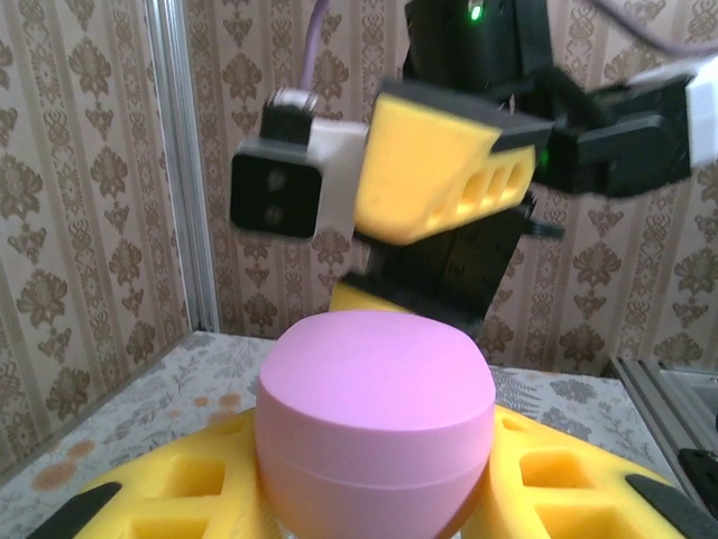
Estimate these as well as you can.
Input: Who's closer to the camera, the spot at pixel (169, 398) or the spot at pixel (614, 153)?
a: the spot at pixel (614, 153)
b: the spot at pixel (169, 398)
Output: a
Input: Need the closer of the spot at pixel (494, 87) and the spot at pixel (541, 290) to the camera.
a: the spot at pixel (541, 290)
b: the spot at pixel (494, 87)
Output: b
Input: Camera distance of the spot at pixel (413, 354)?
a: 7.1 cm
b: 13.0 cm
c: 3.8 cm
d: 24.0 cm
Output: a
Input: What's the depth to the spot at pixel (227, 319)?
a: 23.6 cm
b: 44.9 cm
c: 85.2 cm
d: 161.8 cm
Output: c
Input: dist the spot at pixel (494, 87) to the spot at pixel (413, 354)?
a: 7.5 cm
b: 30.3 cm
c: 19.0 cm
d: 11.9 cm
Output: c
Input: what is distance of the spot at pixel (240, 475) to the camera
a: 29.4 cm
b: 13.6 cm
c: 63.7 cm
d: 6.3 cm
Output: d
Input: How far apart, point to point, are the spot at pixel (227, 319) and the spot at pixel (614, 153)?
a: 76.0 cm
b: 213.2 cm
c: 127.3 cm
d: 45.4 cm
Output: a
